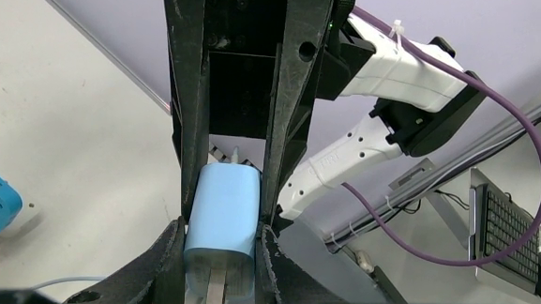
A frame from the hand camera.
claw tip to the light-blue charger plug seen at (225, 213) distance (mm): 15
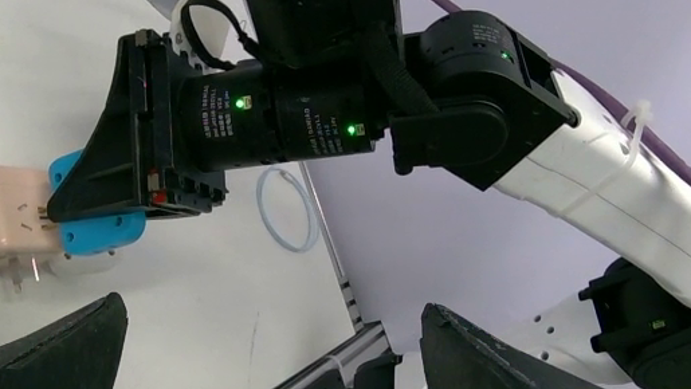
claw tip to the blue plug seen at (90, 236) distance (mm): 217
